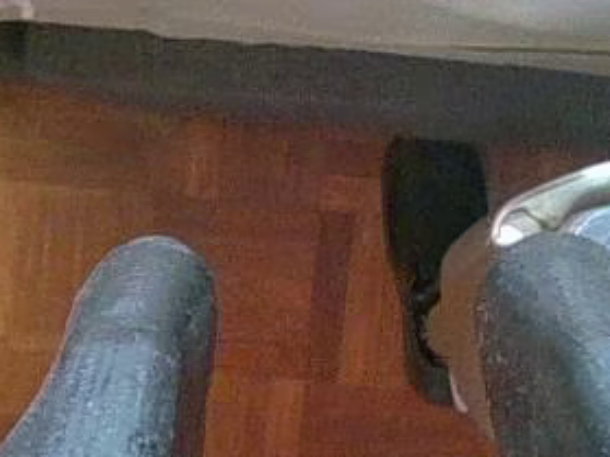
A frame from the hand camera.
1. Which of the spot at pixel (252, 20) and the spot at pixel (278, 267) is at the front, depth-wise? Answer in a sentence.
That would be the spot at pixel (252, 20).
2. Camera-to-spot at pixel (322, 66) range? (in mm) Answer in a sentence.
That's 403 mm.
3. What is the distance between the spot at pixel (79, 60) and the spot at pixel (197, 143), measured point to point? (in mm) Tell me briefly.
Around 265 mm.
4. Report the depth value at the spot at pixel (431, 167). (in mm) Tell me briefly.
About 639 mm from the camera.
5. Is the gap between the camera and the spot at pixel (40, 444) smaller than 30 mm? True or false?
False.
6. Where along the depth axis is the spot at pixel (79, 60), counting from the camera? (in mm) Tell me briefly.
Close to 417 mm.
